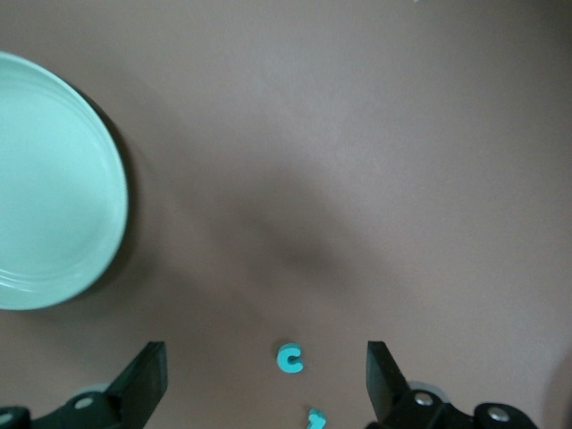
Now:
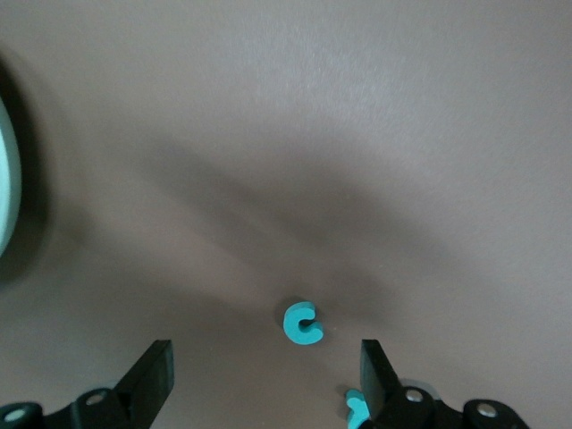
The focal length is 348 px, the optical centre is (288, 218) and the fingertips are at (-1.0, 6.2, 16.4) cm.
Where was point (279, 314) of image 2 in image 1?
[275, 349]
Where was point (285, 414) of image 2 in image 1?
[265, 420]
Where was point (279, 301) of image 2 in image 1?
[276, 340]
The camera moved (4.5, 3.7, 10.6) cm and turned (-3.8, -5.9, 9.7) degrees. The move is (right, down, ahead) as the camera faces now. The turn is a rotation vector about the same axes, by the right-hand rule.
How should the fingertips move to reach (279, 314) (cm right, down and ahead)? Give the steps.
In image 1: (275, 349)
Lens distortion: small
Without the rotation = (275, 349) rotated by (3.8, 5.9, -9.7) degrees = (331, 321)
Parallax in x = 331 - 279 = 52 px
Pixels from centre = 331 - 288 = 43 px
Depth = (focal length × move right - pixels from centre × move ahead) / parallax = (348 × 4.5 - 43 × 10.6) / 52 = (1566 - 455.8) / 52 = 1110.2 / 52 = 21.4 cm
Right of the camera = (x - centre x) × depth / focal length = (279 - 288) × 21.4 / 348 = -0.6 cm
Down from the camera = (y - centre y) × depth / focal length = (314 - 218) × 21.4 / 348 = 5.9 cm
Offset = (right, down, depth) - fingertips = (-0.6, 5.9, 21.4) - (-1.0, 6.2, 16.4) = (0.4, -0.3, 5.0) cm
If I closed now, would that point be between the fingertips? no
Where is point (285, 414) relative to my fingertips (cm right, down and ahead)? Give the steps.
In image 1: (265, 420)
Lens distortion: small
Without the rotation = (265, 420) rotated by (3.8, 5.9, -9.7) degrees = (332, 389)
Parallax in x = 332 - 285 = 47 px
Pixels from centre = 332 - 288 = 44 px
Depth = (focal length × move right - pixels from centre × move ahead) / parallax = (348 × 4.5 - 44 × 10.6) / 47 = (1566 - 466.4) / 47 = 1099.6 / 47 = 23.4 cm
Right of the camera = (x - centre x) × depth / focal length = (285 - 288) × 23.4 / 348 = -0.2 cm
Down from the camera = (y - centre y) × depth / focal length = (414 - 218) × 23.4 / 348 = 13.2 cm
Offset = (right, down, depth) - fingertips = (-0.2, 13.2, 23.4) - (-1.0, 6.2, 16.4) = (0.8, 7.0, 7.0) cm
If I closed now, would that point be between the fingertips? no
